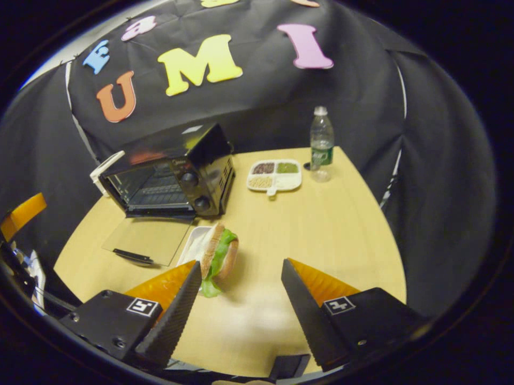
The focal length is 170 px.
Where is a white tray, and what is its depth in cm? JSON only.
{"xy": [287, 181], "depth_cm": 46.2}
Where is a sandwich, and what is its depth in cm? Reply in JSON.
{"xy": [213, 249], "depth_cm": 21.5}
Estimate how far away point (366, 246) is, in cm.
25.3
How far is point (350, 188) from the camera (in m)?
0.386
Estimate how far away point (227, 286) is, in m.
0.270
